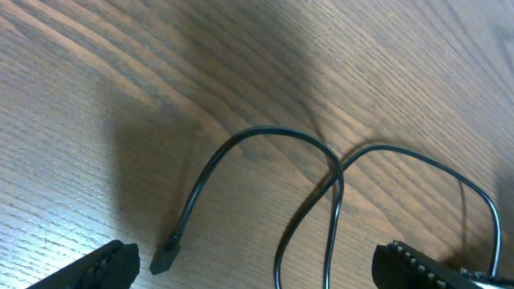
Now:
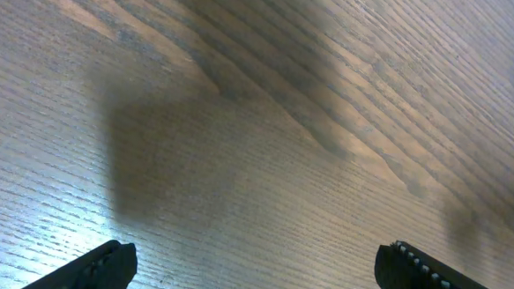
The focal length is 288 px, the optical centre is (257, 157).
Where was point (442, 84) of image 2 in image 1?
[433, 145]
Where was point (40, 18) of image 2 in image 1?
[96, 90]
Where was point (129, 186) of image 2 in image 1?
[159, 237]
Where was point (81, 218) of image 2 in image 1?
hidden
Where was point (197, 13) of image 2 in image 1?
[226, 85]
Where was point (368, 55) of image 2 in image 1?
[370, 120]
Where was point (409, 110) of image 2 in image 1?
[405, 168]
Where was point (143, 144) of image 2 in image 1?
[174, 200]
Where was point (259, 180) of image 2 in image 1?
[274, 232]
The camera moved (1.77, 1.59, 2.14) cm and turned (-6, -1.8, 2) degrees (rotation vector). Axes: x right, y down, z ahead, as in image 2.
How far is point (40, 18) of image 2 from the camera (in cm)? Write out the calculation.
Match in image 1: (96, 90)
Lens distortion: small
Corrected for the turn = (96, 90) rotated by (6, 1.8, -2) degrees = (100, 64)
Disparity in x = 100 − 40 = 60 px
Pixels from centre = 100 − 257 = -157 px
Depth = (focal length × move right − pixels from centre × move ahead) / disparity = (288 × 1.77 − (-157) × 2.14) / 60 = (509.76 − (-335.98)) / 60 = 845.74 / 60 = 14.1 cm
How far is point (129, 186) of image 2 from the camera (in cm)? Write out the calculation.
Match in image 1: (159, 237)
Lens distortion: small
Corrected for the turn = (159, 237) rotated by (6, 1.8, -2) degrees = (173, 208)
Disparity in x = 173 − 129 = 44 px
Pixels from centre = 173 − 257 = -84 px
Depth = (focal length × move right − pixels from centre × move ahead) / disparity = (288 × 1.77 − (-84) × 2.14) / 44 = (509.76 − (-179.76)) / 44 = 689.52 / 44 = 15.7 cm
